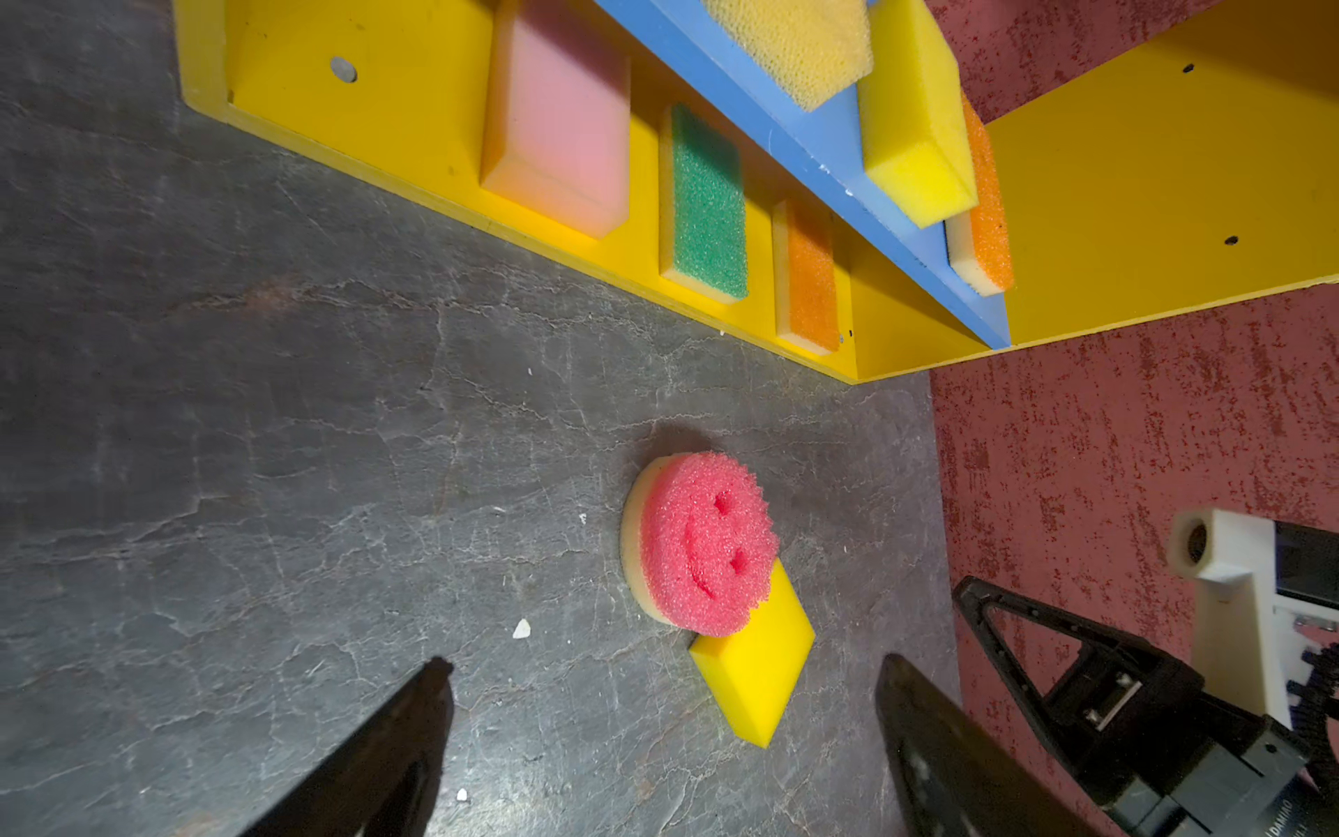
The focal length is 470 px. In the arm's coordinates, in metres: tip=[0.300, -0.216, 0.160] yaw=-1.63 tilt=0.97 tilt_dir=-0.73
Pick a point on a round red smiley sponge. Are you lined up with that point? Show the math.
Round red smiley sponge: at (699, 542)
Spot straight below the gripper: (419, 609)
Offset right in the picture: about 0.135 m
Offset up in the picture: about 0.025 m
Picture right, in the arm's axes = (cos(yaw), sin(yaw)) = (cos(-1.63), sin(-1.63)) = (-0.059, -0.998)
Picture up, in the arm's axes = (-sin(yaw), cos(yaw)) = (0.998, -0.059)
Move = offset right * picture right + offset up * picture up = 0.135 * (-0.059, -0.998) + 0.025 * (0.998, -0.059) = (0.017, -0.136) m
New position = tip + move = (0.300, -0.216) + (0.017, -0.136) = (0.317, -0.352) m
Distance to move = sqrt(0.017^2 + (-0.136)^2) = 0.137 m
Lined up (within 0.02 m)? 0.137 >= 0.02, so no
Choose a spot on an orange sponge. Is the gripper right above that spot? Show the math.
Orange sponge: at (978, 231)
Spot straight below the gripper: (419, 609)
Offset right in the picture: about 0.252 m
Offset up in the picture: about 0.200 m
Picture right, in the arm's axes = (cos(yaw), sin(yaw)) = (cos(-1.63), sin(-1.63)) = (-0.059, -0.998)
Picture up, in the arm's axes = (-sin(yaw), cos(yaw)) = (0.998, -0.059)
Move = offset right * picture right + offset up * picture up = 0.252 * (-0.059, -0.998) + 0.200 * (0.998, -0.059) = (0.185, -0.263) m
New position = tip + move = (0.300, -0.216) + (0.185, -0.263) = (0.485, -0.479) m
Distance to move = sqrt(0.185^2 + (-0.263)^2) = 0.322 m
Lined up (within 0.02 m)? 0.322 >= 0.02, so no
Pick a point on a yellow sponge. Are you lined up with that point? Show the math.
Yellow sponge: at (806, 39)
Spot straight below the gripper: (419, 609)
Offset right in the picture: about 0.055 m
Offset up in the picture: about 0.184 m
Picture right, in the arm's axes = (cos(yaw), sin(yaw)) = (cos(-1.63), sin(-1.63)) = (-0.059, -0.998)
Picture up, in the arm's axes = (-sin(yaw), cos(yaw)) = (0.998, -0.059)
Move = offset right * picture right + offset up * picture up = 0.055 * (-0.059, -0.998) + 0.184 * (0.998, -0.059) = (0.180, -0.066) m
New position = tip + move = (0.300, -0.216) + (0.180, -0.066) = (0.480, -0.282) m
Distance to move = sqrt(0.180^2 + (-0.066)^2) = 0.192 m
Lined up (within 0.02 m)? 0.192 >= 0.02, so no
